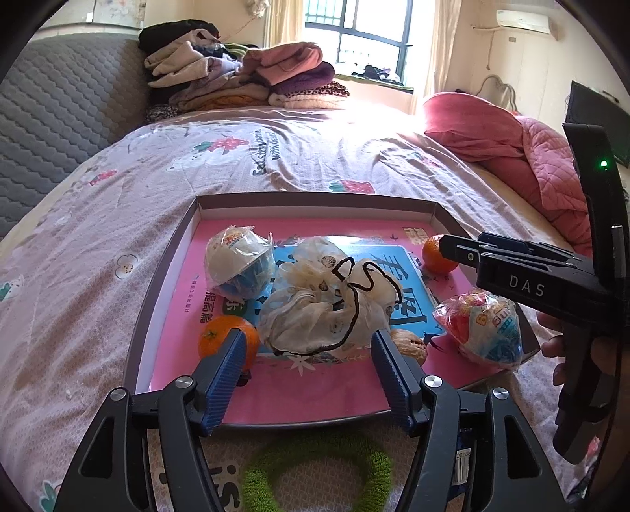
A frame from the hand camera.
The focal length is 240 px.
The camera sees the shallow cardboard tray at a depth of 27 cm.
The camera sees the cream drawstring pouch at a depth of 15 cm.
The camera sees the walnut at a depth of 13 cm.
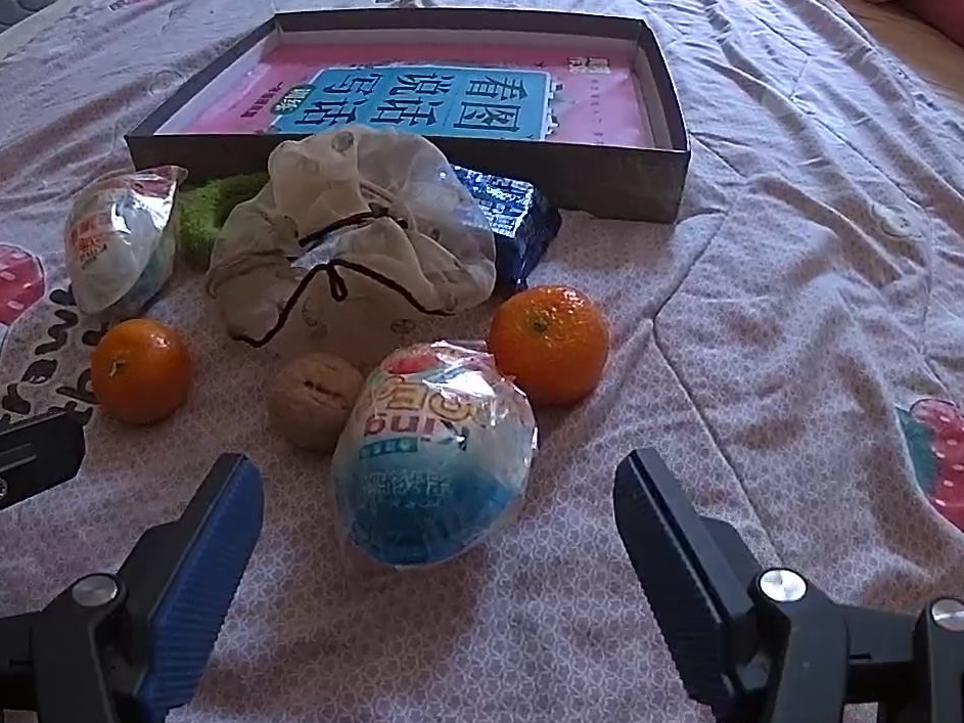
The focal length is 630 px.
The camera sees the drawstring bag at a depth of 19 cm.
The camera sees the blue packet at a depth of 25 cm.
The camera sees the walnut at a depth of 19 cm.
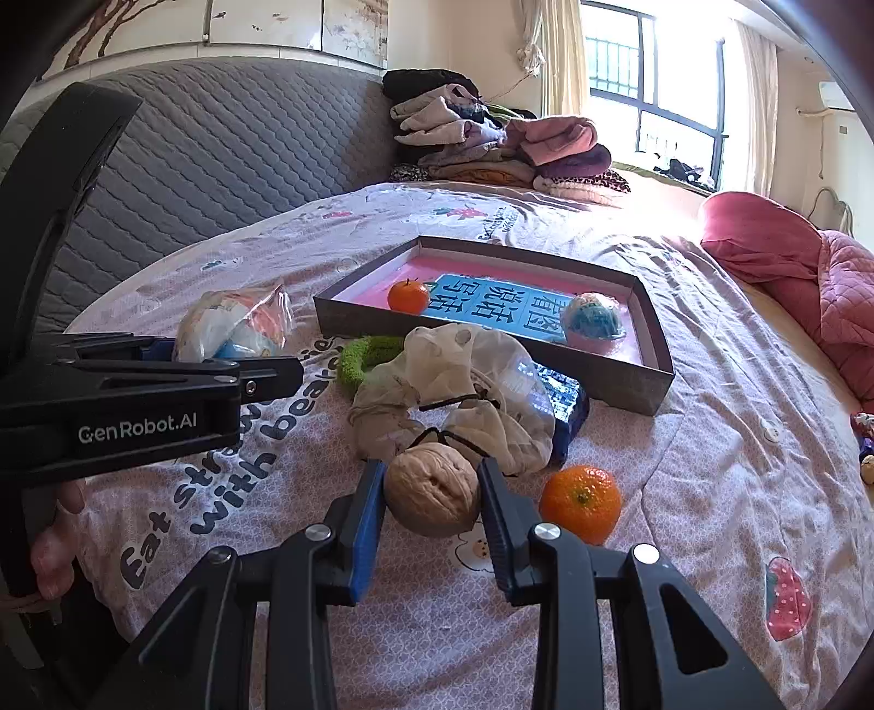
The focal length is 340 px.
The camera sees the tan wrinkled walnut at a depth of 10 cm.
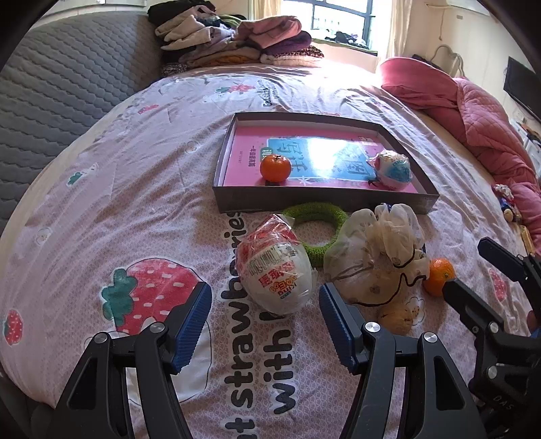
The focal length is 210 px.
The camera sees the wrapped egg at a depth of 13 cm.
